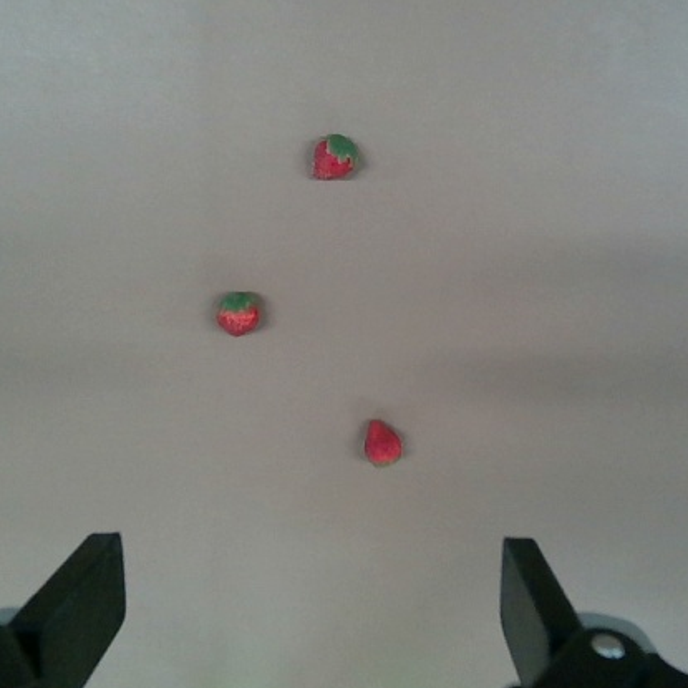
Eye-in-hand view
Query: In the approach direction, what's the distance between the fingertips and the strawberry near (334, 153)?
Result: Roughly 312 mm.
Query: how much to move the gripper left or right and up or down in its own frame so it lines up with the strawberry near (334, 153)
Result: Left 6 mm and up 142 mm.
